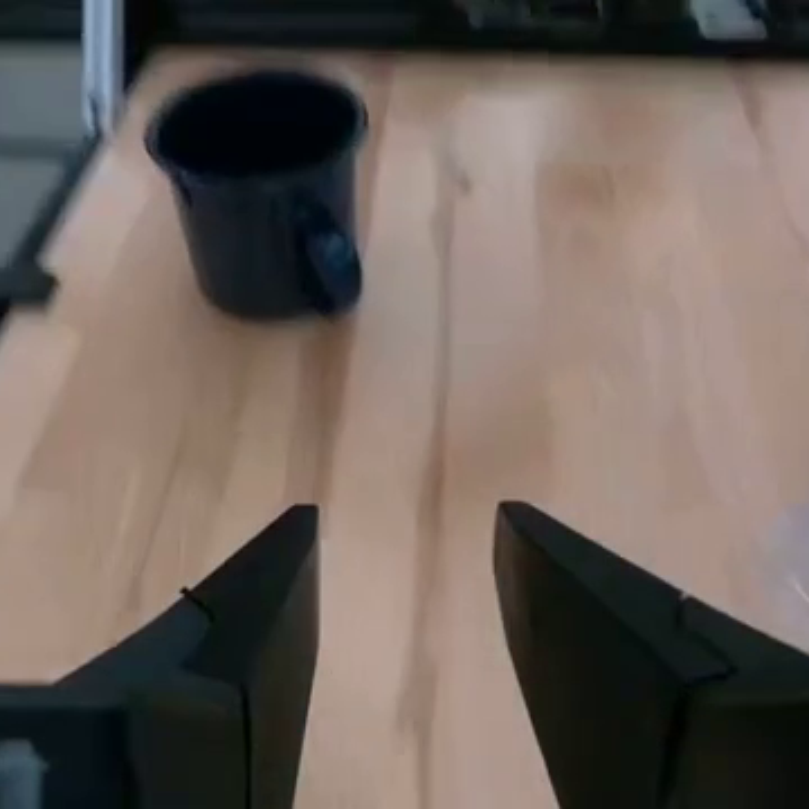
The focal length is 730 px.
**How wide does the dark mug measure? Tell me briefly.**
About 78mm.

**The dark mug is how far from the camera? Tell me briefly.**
366mm or so.

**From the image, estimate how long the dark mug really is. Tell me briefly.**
119mm, roughly.

